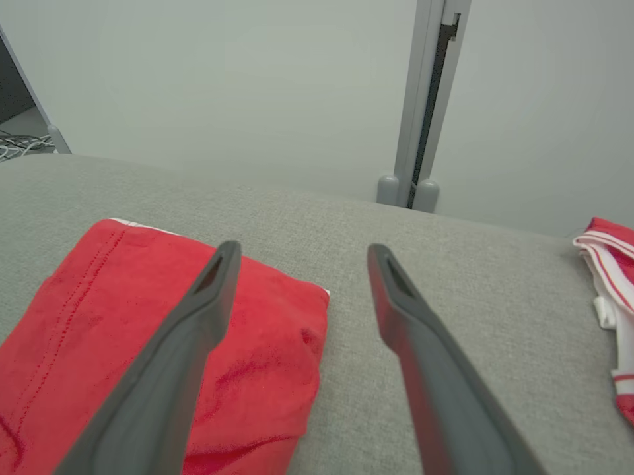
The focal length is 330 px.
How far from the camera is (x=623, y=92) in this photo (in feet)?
1.385

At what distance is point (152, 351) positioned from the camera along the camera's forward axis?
0.216 feet

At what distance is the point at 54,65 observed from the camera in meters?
0.739

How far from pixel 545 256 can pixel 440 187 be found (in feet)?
1.077

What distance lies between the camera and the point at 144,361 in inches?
2.51

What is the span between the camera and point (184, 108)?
68.0cm

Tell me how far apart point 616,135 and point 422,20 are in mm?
321

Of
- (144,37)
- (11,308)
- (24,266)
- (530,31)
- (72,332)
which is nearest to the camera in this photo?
(72,332)

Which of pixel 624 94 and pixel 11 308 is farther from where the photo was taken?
pixel 624 94

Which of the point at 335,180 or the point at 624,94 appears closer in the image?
the point at 624,94

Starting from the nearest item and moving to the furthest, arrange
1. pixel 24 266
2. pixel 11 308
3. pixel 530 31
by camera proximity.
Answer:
pixel 11 308 → pixel 24 266 → pixel 530 31

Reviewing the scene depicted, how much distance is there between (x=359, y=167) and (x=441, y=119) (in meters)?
0.163

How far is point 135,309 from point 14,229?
266 millimetres

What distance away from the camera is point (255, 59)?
560 millimetres

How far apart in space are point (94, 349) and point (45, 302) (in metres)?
0.038

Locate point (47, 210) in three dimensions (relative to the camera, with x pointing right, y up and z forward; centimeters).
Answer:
(-29.2, 2.9, 33.9)

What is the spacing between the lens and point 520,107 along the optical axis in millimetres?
475

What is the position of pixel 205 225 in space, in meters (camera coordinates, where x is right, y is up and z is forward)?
(-0.108, 0.012, 0.310)

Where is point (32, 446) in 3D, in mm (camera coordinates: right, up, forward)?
(-115, -85, 124)

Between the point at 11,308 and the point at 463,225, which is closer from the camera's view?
the point at 11,308

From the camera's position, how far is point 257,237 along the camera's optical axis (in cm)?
29.4

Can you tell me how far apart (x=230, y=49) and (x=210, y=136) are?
19.3cm

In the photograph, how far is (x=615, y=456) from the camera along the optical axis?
0.160m
